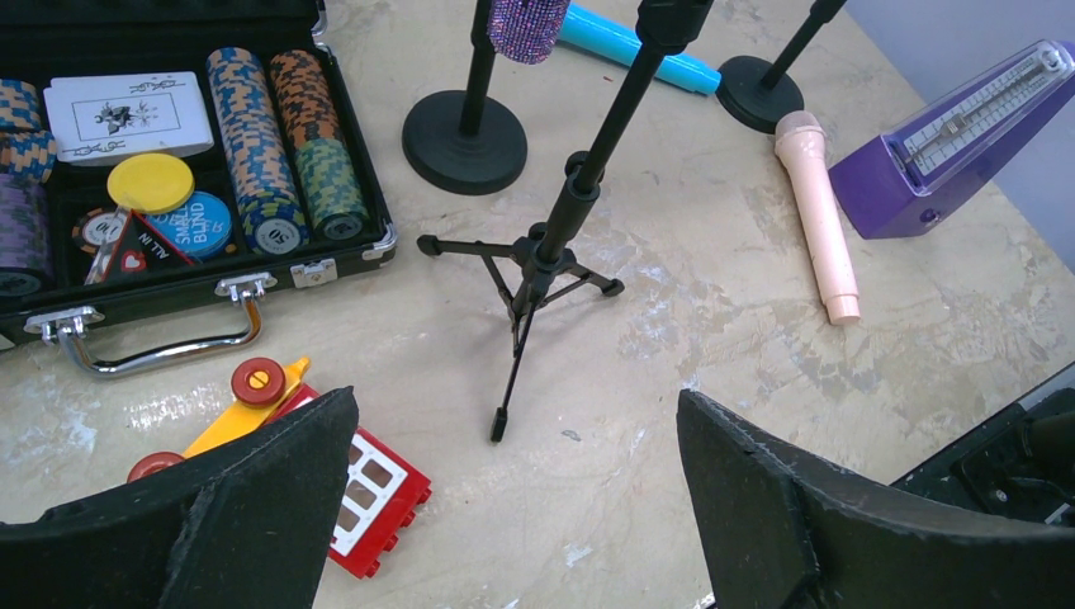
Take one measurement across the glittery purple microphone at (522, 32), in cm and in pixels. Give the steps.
True span: about 3.7 cm
Opposite edges: (488, 32), (558, 32)
Span in pixels = 558 - 488 = 70 px
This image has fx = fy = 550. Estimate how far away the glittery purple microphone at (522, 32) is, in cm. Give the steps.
Distance = focal length * true span / span in pixels = 550 * 3.7 / 70 = 29.1 cm
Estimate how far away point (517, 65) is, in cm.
55.2
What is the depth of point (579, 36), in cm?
56.0
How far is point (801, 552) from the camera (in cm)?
7.9
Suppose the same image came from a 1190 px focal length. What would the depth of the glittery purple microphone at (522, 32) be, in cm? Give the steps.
Distance = focal length * true span / span in pixels = 1190 * 3.7 / 70 = 62.9 cm
